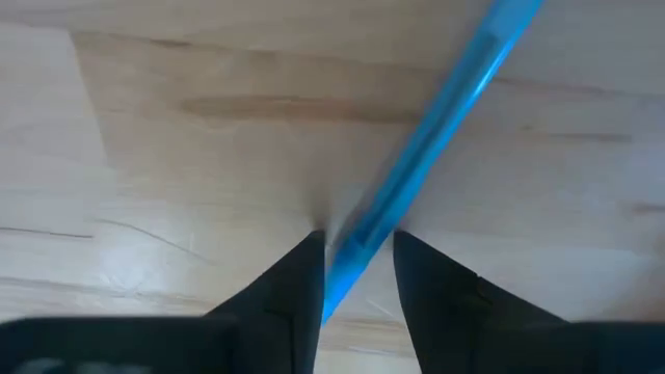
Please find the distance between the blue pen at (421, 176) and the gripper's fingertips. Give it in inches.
1.3 inches.

